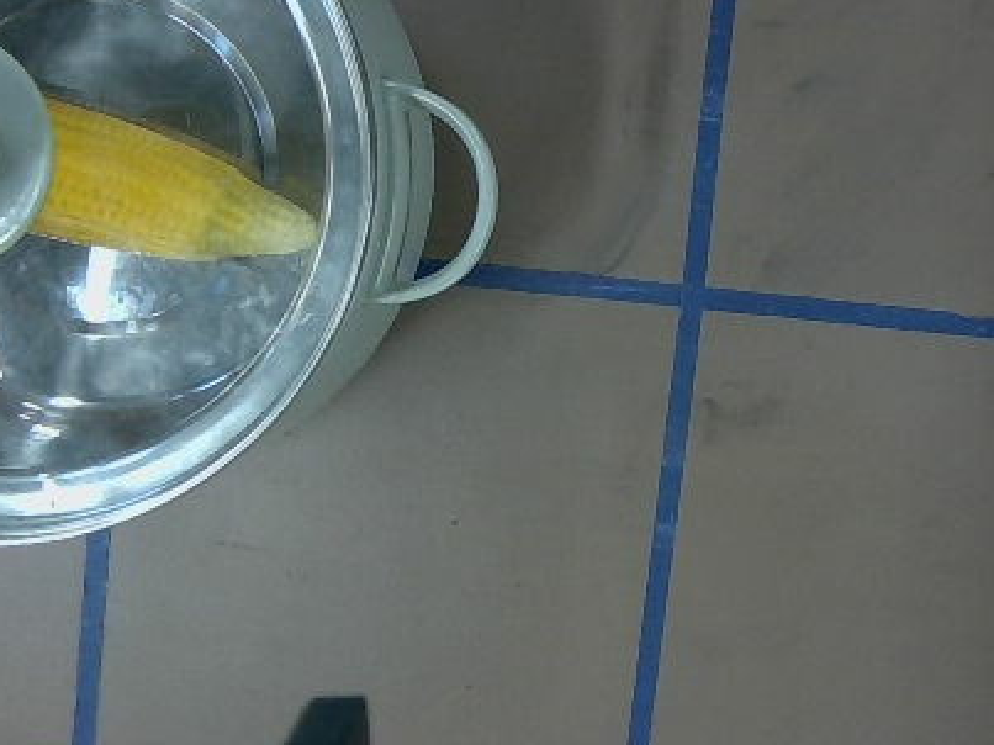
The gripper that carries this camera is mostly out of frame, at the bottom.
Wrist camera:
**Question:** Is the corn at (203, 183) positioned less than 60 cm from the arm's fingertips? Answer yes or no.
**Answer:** yes

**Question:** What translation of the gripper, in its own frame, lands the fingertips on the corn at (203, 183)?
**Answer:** left by 16.0 cm, up by 7.3 cm, forward by 24.6 cm

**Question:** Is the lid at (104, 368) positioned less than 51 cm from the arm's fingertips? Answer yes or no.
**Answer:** yes

